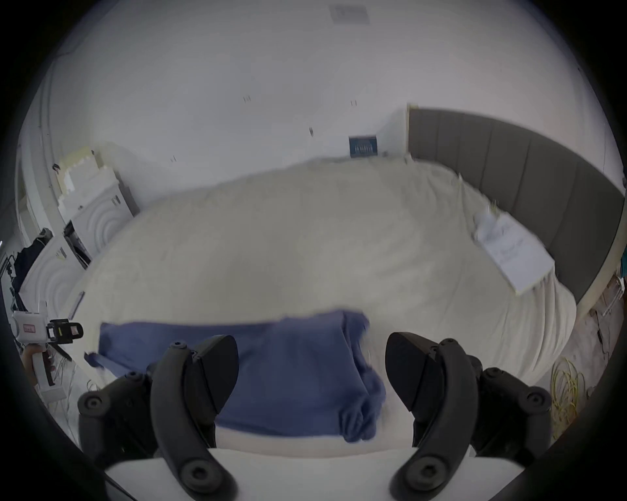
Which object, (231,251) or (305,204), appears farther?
(305,204)

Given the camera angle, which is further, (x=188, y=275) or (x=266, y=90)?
(x=266, y=90)

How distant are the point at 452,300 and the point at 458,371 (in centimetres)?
30.2

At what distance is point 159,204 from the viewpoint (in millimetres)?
1026

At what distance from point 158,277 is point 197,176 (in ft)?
3.217

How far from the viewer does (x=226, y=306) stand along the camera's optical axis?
0.325m

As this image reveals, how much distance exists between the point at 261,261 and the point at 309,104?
98.8 centimetres

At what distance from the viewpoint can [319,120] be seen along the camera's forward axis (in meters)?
0.925

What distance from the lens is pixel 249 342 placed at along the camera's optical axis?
0.258 metres

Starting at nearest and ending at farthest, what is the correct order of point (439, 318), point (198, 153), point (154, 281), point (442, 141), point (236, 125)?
point (439, 318) < point (154, 281) < point (442, 141) < point (236, 125) < point (198, 153)

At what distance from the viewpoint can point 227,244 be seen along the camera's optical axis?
1.550 feet

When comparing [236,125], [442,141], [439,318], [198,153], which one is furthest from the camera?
[198,153]

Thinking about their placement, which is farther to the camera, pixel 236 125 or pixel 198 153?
pixel 198 153

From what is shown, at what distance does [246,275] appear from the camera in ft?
1.240

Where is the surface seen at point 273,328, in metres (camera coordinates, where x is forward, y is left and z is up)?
(0.271, 0.063, -0.122)

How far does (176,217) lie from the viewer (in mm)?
712

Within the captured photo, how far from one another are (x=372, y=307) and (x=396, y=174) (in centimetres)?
60.6

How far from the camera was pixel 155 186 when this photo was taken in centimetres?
106.8

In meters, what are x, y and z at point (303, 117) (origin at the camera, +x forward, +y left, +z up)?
(0.909, 0.061, 0.787)

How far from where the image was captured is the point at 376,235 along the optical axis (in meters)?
0.414

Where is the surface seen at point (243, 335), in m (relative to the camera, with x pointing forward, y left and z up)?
(0.273, 0.116, -0.139)

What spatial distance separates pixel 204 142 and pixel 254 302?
46.38 inches

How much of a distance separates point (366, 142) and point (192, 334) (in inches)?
49.05
